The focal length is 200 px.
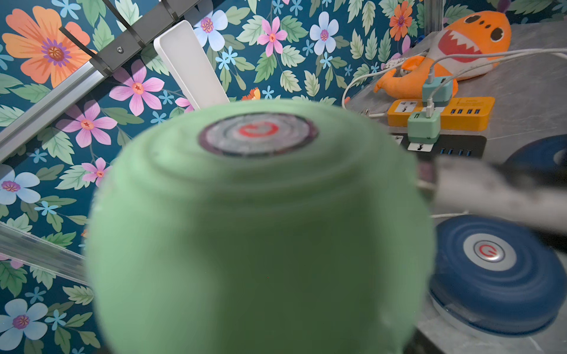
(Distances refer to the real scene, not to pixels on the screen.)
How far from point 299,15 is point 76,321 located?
2.985 feet

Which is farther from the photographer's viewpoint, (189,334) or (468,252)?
(468,252)

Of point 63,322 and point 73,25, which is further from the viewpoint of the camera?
point 63,322

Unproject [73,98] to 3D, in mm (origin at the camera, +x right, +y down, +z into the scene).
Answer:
(-375, -141, 369)

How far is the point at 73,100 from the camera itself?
370 millimetres

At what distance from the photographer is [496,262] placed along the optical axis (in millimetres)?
161

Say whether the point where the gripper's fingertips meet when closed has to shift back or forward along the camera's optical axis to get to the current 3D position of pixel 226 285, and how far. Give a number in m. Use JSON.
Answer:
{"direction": "back", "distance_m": 0.024}

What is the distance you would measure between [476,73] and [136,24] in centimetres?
67.2

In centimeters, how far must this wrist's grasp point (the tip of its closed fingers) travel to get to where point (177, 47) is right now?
32.0

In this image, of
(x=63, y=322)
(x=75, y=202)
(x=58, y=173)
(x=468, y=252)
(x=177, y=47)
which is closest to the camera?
(x=468, y=252)

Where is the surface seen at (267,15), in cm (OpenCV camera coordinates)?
(-1.6, -35.0, 45.3)

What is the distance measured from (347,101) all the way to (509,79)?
32.4 cm

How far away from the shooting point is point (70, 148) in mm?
413

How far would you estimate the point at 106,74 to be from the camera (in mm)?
360

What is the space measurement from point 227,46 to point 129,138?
292 mm

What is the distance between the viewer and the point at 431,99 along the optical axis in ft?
1.117

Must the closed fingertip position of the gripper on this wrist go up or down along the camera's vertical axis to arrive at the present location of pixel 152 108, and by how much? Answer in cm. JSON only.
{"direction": "up", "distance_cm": 19.5}

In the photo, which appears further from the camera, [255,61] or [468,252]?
[255,61]

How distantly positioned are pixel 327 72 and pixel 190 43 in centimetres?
40.3

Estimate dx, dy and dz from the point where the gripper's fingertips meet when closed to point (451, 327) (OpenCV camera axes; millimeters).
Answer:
(201, 107, 128)

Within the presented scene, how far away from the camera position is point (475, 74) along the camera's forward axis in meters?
0.408

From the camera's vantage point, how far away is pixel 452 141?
0.341m

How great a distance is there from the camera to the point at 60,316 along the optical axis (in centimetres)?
48.6

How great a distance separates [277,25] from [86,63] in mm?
392

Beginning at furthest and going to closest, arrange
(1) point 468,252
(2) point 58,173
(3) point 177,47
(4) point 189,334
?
(2) point 58,173 > (3) point 177,47 > (1) point 468,252 > (4) point 189,334

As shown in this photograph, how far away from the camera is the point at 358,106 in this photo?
0.563 meters

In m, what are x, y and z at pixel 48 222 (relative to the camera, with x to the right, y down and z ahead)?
(-0.512, 0.094, 0.448)
